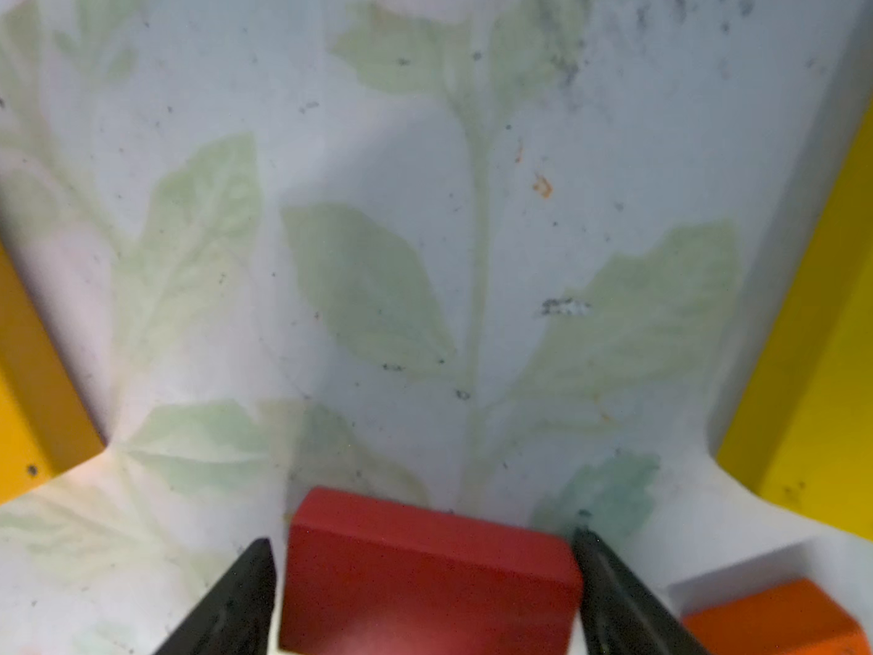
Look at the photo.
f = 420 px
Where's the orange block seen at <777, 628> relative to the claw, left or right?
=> right
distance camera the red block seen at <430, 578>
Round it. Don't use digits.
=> eight centimetres
